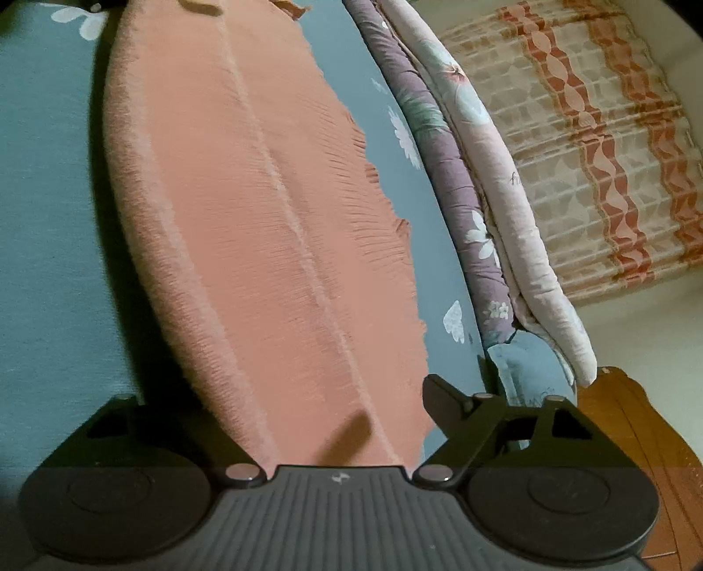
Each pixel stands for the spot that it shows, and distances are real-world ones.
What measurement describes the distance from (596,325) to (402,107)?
216.0 cm

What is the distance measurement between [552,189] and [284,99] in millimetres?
2276

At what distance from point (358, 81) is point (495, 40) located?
89.09 inches

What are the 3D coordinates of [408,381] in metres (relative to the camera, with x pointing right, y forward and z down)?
(0.053, 0.249, 0.063)

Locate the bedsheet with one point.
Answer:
[40,220]

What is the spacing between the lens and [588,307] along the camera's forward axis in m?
1.87

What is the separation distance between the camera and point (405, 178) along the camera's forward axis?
51.5cm

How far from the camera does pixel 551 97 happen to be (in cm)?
161.0

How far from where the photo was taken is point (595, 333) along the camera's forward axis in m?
1.82

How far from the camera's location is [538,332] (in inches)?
28.22

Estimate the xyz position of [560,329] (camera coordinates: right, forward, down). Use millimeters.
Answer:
(546, 679, 69)

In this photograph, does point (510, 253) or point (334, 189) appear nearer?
point (334, 189)

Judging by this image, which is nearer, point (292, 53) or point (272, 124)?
point (272, 124)

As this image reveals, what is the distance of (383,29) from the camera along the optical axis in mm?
703

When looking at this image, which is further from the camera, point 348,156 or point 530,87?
point 530,87

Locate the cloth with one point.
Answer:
[264, 220]

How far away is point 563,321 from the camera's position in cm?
67.6

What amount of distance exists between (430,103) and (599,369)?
139.1cm

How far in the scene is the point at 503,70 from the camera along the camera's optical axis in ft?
5.61
